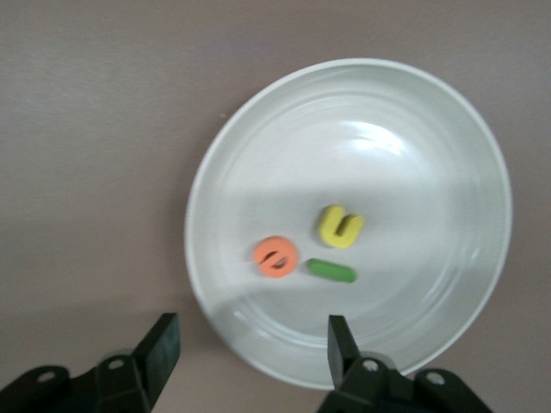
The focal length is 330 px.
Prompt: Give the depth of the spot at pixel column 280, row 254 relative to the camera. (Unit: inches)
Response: 8.1 inches

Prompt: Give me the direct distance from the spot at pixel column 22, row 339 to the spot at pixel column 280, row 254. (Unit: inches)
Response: 6.5 inches

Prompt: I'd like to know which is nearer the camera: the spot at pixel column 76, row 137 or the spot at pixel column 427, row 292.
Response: the spot at pixel column 76, row 137

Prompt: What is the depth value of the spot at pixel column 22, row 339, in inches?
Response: 7.9 inches

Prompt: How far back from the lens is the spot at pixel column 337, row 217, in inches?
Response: 8.1 inches

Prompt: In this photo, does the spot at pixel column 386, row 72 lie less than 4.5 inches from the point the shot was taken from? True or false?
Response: false

